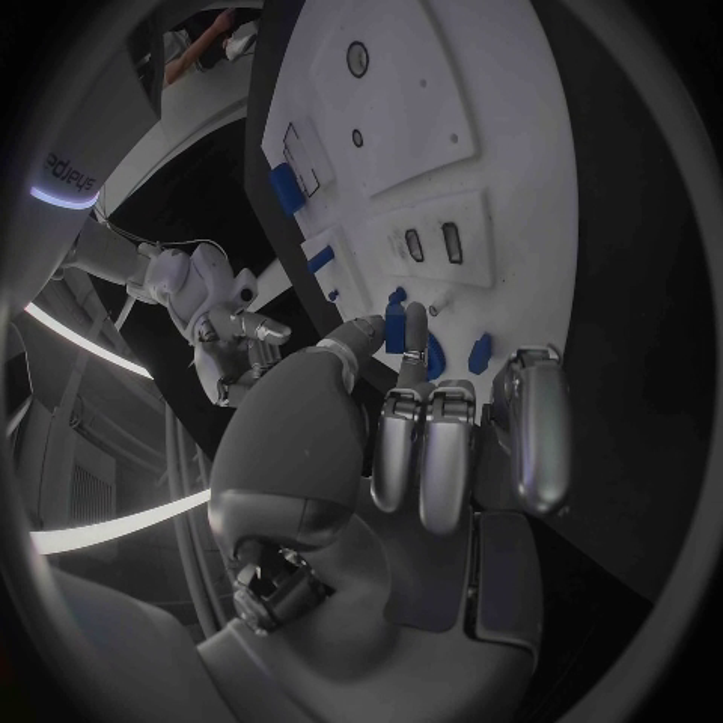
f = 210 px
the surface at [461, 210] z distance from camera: 9.8 centimetres
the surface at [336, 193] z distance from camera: 19.5 centimetres
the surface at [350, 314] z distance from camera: 35.8 centimetres
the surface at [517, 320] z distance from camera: 11.4 centimetres
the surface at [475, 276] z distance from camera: 11.8 centimetres
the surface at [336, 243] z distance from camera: 23.7 centimetres
